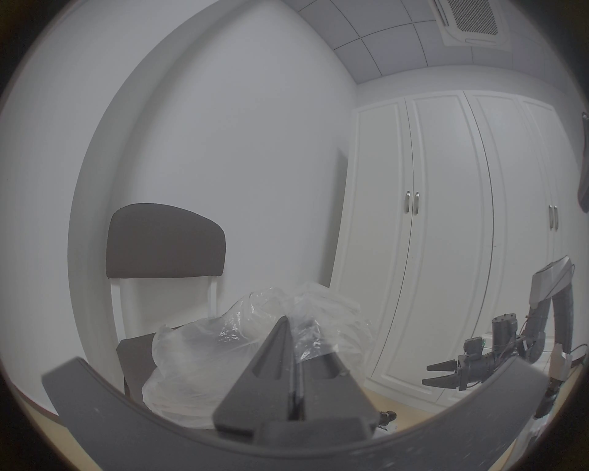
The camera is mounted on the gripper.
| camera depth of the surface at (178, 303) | 523 mm |
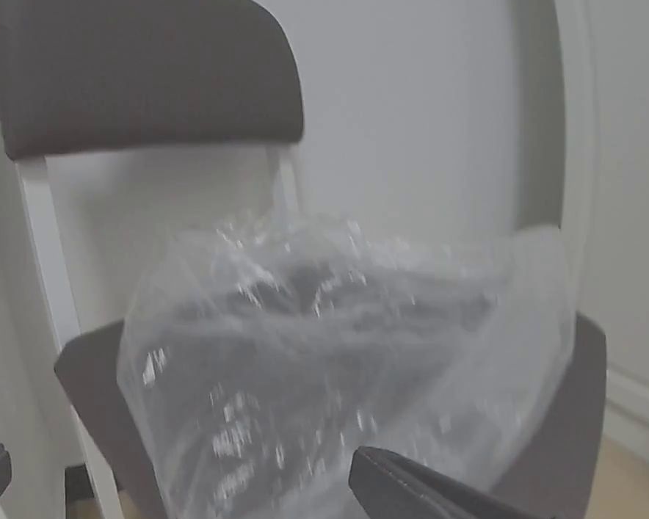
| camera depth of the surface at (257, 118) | 435 mm |
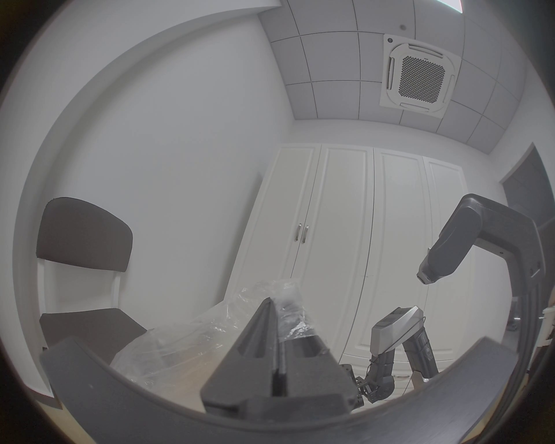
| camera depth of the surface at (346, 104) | 1519 mm |
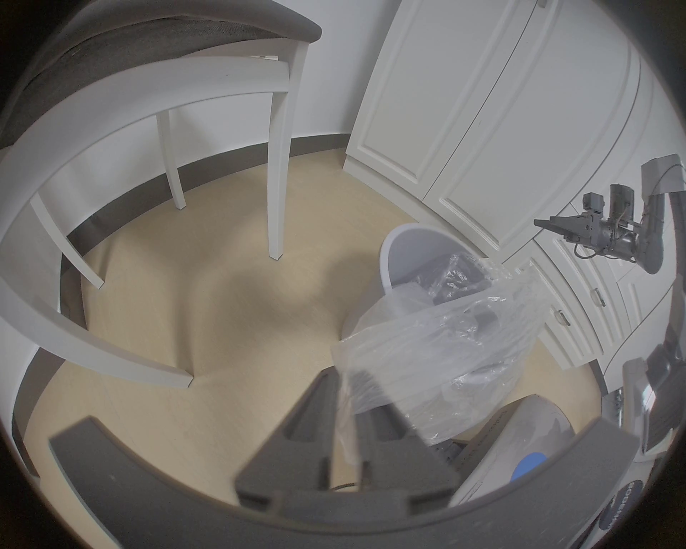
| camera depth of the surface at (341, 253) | 514 mm |
